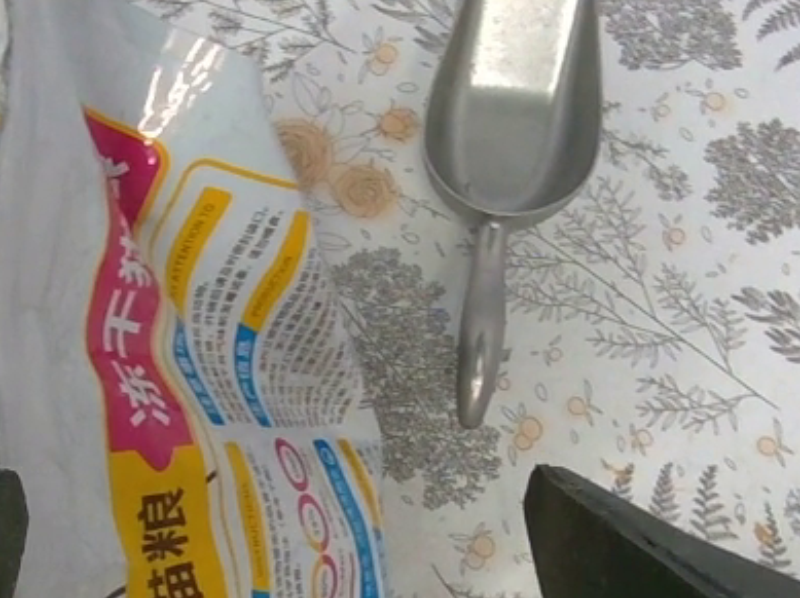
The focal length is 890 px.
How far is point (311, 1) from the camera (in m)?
0.462
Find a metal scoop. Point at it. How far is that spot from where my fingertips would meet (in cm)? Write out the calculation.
Where the fingertips would meet: pixel (273, 487), depth ≈ 14.9 cm
Metal scoop: pixel (515, 105), depth ≈ 44.3 cm
Ahead = object depth − fingertip depth = 44.3 − 14.9 = 29.4 cm
Right of the fingertips ≈ 11.9 cm
Down from the fingertips ≈ -15.4 cm
Distance = √(ahead² + right² + down²) = √(29.4² + 11.9² + (-15.4)²) = 35.3 cm
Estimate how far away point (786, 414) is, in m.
0.413
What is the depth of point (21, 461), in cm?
16.7
